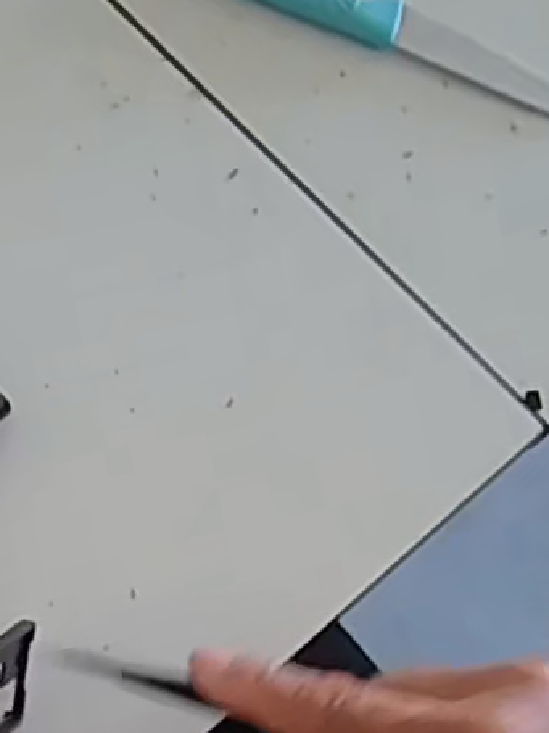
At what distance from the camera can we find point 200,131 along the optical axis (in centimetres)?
39.7

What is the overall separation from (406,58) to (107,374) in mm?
179

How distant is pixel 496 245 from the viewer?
39.6 cm

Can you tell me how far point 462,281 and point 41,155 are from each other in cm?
16.3

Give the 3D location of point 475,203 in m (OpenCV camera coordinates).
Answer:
(0.075, -0.060, 0.402)

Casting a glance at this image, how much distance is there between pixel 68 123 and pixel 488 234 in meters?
0.163

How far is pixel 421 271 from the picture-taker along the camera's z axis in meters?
0.386

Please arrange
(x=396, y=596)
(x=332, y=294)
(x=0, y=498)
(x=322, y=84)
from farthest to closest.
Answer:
(x=396, y=596) → (x=322, y=84) → (x=332, y=294) → (x=0, y=498)

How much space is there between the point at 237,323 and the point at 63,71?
0.124 meters

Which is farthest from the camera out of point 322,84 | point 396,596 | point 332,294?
point 396,596

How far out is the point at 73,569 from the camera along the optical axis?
1.050 feet

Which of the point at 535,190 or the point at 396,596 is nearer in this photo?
the point at 535,190

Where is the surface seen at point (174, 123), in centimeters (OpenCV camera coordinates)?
(-3.8, -9.0, 39.7)

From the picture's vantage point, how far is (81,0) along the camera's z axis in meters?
0.414

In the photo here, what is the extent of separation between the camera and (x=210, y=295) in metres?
0.368

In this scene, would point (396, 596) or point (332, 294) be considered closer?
point (332, 294)

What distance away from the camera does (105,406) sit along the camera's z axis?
344 millimetres

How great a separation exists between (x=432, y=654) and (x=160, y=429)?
742 millimetres

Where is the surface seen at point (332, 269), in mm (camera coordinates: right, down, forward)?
(20, -34, 376)

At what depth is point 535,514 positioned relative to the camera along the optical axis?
1192 millimetres

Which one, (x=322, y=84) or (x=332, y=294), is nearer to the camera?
(x=332, y=294)

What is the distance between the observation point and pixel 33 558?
320 millimetres

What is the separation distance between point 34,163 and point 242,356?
0.109 m
